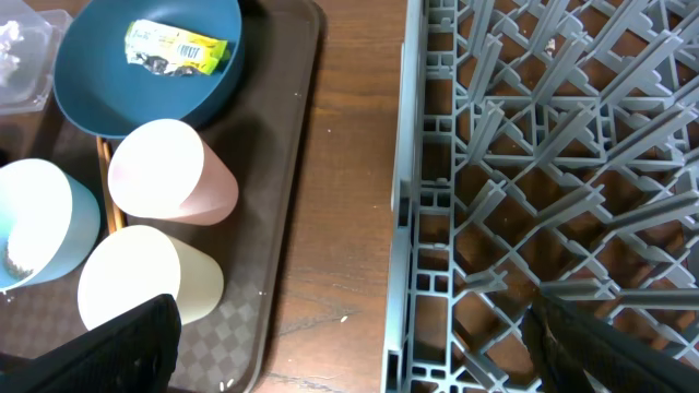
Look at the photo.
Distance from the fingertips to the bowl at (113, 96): 41 centimetres.
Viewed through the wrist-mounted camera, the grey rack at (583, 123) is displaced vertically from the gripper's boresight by 2 centimetres up.
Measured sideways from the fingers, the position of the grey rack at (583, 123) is 15 centimetres right.
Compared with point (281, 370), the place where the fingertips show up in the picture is higher.
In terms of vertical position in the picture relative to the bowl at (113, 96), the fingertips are further down.
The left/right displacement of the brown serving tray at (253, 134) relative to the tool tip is 9 centimetres left.
